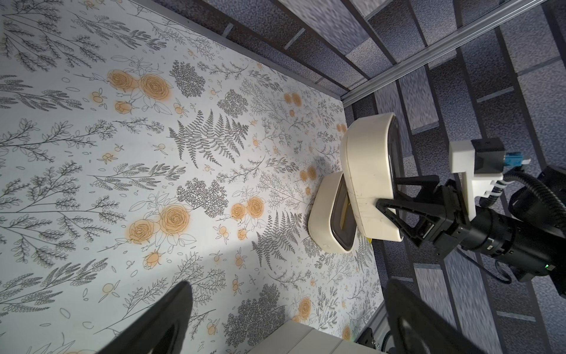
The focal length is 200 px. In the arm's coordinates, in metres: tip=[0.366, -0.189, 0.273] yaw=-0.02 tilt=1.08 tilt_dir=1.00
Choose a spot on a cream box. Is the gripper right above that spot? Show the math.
Cream box: at (369, 171)
Going straight down, the gripper lands at: (152, 271)
Gap right in the picture ≈ 0.202 m
Gap up in the picture ≈ 0.125 m
Picture right, in the arm's axes = (cos(yaw), sin(yaw)) = (cos(-0.02), sin(-0.02)) = (1.000, -0.020)
Picture up, in the arm's axes = (-sin(yaw), cos(yaw)) = (0.020, 1.000)
Move = gap right × picture right + gap up × picture up = 0.202 × (1.000, -0.020) + 0.125 × (0.020, 1.000) = (0.205, 0.121) m
Goal = tip + move = (0.366, -0.189) + (0.205, 0.121) = (0.571, -0.068) m
Distance to move = √(0.205² + 0.121²) = 0.238 m
Lined up (within 0.02 m)? 0.238 ≥ 0.02, so no
